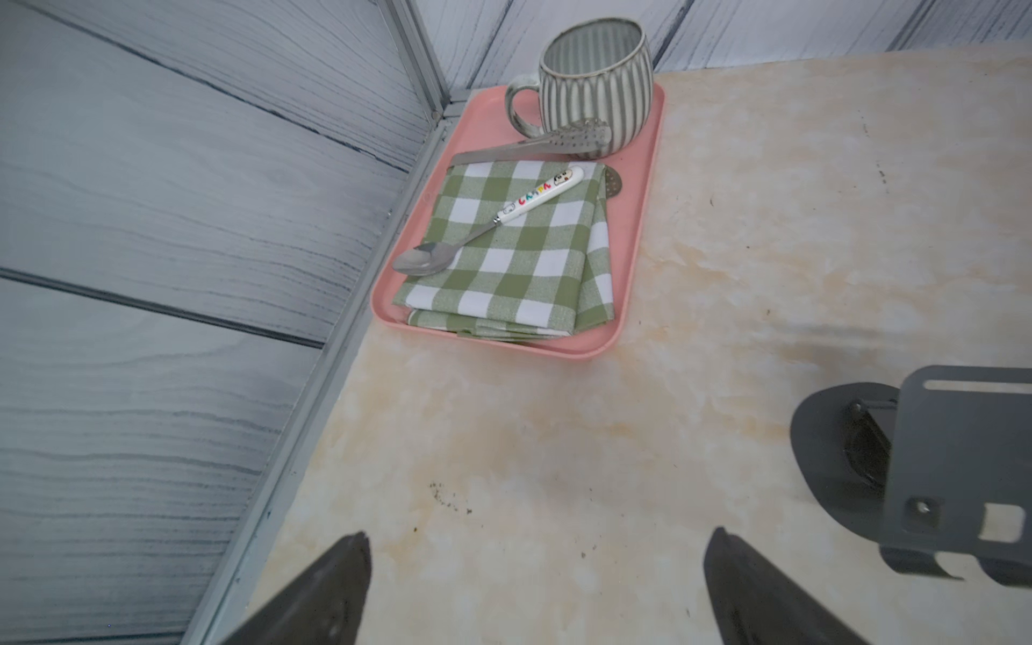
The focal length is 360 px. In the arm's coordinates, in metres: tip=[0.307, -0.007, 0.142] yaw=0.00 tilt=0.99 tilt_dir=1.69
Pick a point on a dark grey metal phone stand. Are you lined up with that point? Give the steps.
Dark grey metal phone stand: pixel (908, 455)
Spot straight below the gripper: (568, 554)
Error right in the picture ≈ 0.157 m
Error up in the picture ≈ 0.035 m
Picture right, in the arm's axes = (cos(yaw), sin(yaw)) = (cos(0.00), sin(0.00)) = (1.000, 0.000)
Picture up, in the arm's axes = (-sin(yaw), cos(yaw)) = (0.000, 1.000)
Move = error right × picture right + error up × picture up = 0.157 × (1.000, 0.000) + 0.035 × (0.000, 1.000) = (0.157, 0.035) m
Target = tip + move = (0.307, -0.007) + (0.157, 0.035) = (0.464, 0.028) m
Length of the move = √(0.157² + 0.035²) = 0.161 m
Lined up (within 0.02 m)? 0.161 ≥ 0.02, so no
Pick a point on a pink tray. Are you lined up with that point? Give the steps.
Pink tray: pixel (481, 130)
Spot straight below the gripper: (568, 554)
Error right in the picture ≈ -0.076 m
Error up in the picture ≈ 0.395 m
Picture right, in the arm's axes = (cos(yaw), sin(yaw)) = (cos(0.00), sin(0.00)) = (1.000, 0.000)
Picture up, in the arm's axes = (-sin(yaw), cos(yaw)) = (0.000, 1.000)
Move = error right × picture right + error up × picture up = -0.076 × (1.000, 0.000) + 0.395 × (0.000, 1.000) = (-0.076, 0.395) m
Target = tip + move = (0.307, -0.007) + (-0.076, 0.395) = (0.231, 0.388) m
Length of the move = √((-0.076)² + 0.395²) = 0.402 m
Lined up (within 0.02 m)? 0.402 ≥ 0.02, so no
